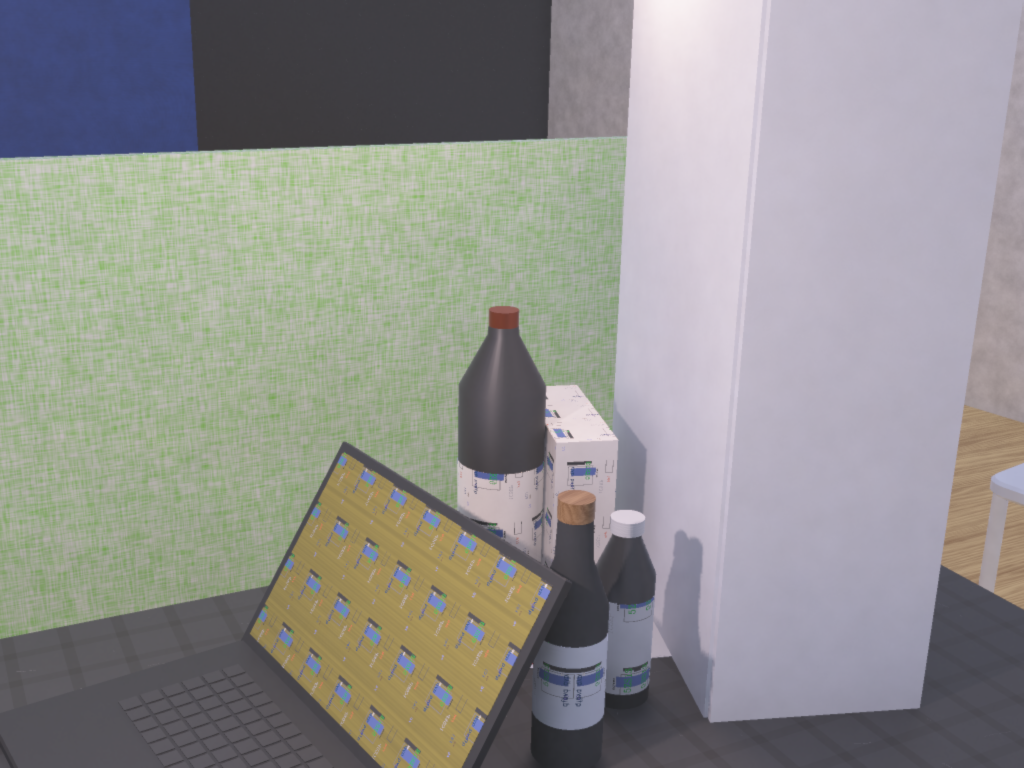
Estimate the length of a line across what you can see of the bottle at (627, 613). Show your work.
Real span ≈ 18.2 cm
Opposite edges: (622, 510), (633, 707)
Span in pixels = √((633 − 622)² + (707 − 510)²) = 197 px
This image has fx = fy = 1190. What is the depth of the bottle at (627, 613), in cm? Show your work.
Distance from the camera = focal length × real span / span in pixels = 1190 × 18.2 / 197 = 109.9 cm
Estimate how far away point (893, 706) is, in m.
1.073
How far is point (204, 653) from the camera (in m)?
1.117
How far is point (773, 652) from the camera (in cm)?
103.6
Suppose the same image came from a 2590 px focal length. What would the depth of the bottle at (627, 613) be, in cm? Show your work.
Distance from the camera = focal length × real span / span in pixels = 2590 × 18.2 / 197 = 239.3 cm
